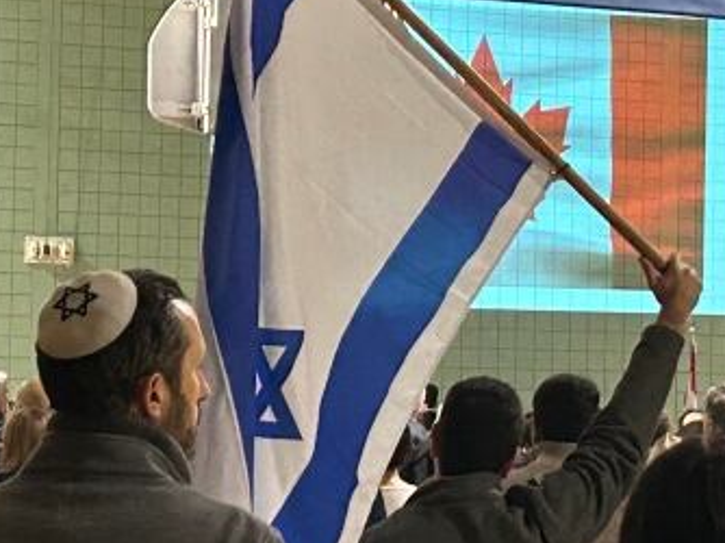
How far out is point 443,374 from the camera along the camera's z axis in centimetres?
1651

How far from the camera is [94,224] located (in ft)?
52.5

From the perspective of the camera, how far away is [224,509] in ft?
9.32

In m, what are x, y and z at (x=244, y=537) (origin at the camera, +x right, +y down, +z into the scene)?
(-0.15, 0.35, 2.82)

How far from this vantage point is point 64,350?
9.53ft

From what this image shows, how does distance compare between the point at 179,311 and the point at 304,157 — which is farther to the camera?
the point at 304,157

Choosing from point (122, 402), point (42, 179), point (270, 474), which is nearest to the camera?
point (122, 402)

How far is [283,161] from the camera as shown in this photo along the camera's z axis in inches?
154

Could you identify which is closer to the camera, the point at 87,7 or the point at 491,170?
the point at 491,170

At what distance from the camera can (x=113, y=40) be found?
16.1 m

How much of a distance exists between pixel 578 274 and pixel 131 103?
12.0 ft

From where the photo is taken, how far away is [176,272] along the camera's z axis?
642 inches

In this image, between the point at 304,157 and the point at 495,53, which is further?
the point at 495,53

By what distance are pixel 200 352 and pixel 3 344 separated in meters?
12.9

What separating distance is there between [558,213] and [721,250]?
148 cm

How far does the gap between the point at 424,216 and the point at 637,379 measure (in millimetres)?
494

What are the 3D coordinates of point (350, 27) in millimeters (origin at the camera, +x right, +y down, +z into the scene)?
(-22, -450, 3960)

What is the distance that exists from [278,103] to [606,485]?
93cm

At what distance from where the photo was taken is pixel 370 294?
12.5 feet

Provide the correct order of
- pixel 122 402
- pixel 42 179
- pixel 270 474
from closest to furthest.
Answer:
pixel 122 402 → pixel 270 474 → pixel 42 179

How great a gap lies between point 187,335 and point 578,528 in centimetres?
105

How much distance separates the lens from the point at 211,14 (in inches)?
553

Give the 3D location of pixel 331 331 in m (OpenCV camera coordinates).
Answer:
(-0.05, 0.10, 3.78)
